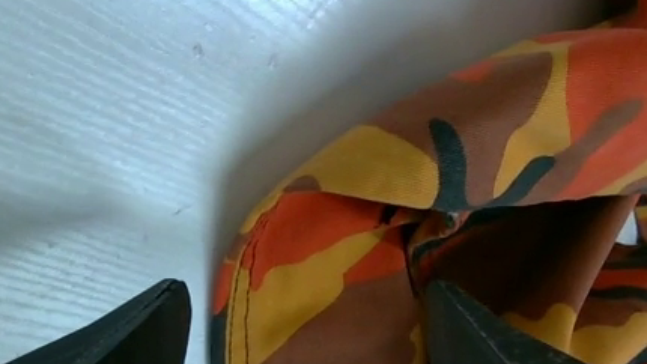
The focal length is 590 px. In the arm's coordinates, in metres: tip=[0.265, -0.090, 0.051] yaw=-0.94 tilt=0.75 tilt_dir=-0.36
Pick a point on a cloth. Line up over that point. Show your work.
Cloth: pixel (497, 184)
Going straight down, the gripper lands at: (235, 236)
Gap right in the picture: about 0.065 m
Gap up in the picture: about 0.013 m
Picture right, in the arm's axes = (cos(yaw), sin(yaw)) = (cos(-0.94), sin(-0.94)) = (0.590, -0.808)
Picture up, in the arm's axes = (-sin(yaw), cos(yaw)) = (0.808, 0.590)
Move = gap right * picture right + gap up * picture up = 0.065 * (0.590, -0.808) + 0.013 * (0.808, 0.590) = (0.049, -0.045) m
Target = tip + move = (0.265, -0.090) + (0.049, -0.045) = (0.314, -0.135) m
Length of the move = sqrt(0.049^2 + (-0.045)^2) = 0.067 m
Lined up already (within 0.02 m)? 0.067 >= 0.02, so no
